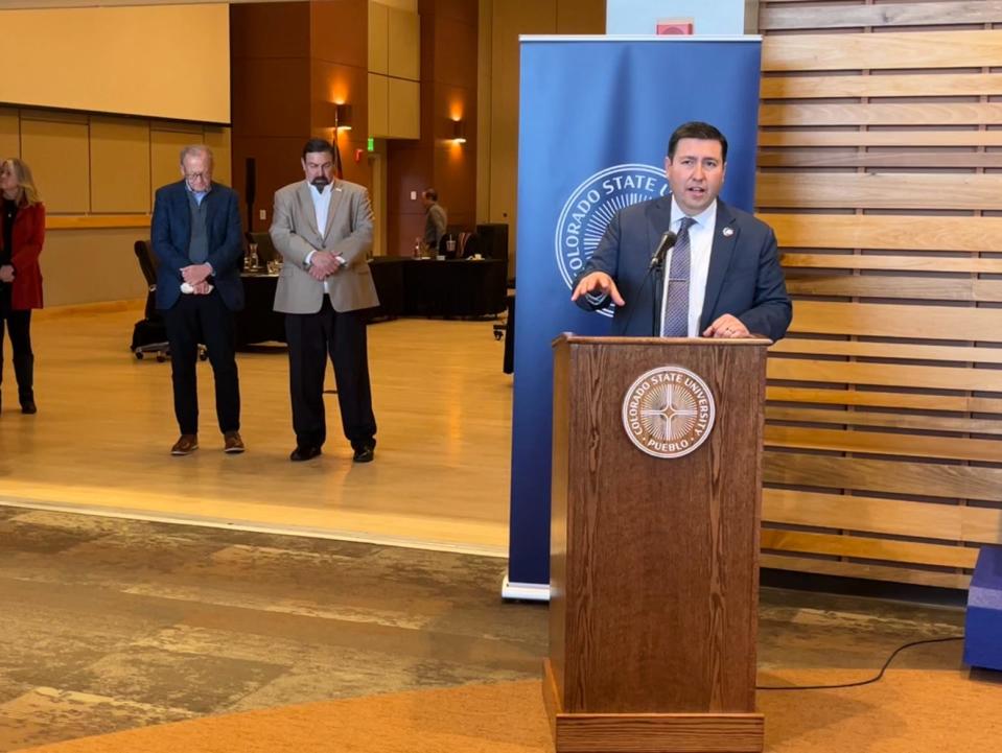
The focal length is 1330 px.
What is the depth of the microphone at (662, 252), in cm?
311.7
